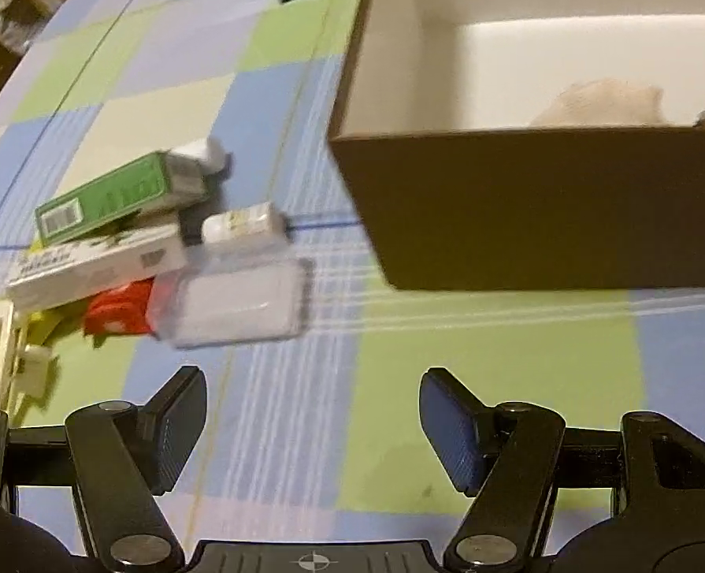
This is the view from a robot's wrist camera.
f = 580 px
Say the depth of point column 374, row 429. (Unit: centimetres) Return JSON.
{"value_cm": 29.4}
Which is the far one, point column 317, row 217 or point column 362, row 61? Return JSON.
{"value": "point column 317, row 217"}
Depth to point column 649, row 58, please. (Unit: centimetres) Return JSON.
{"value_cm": 37.2}
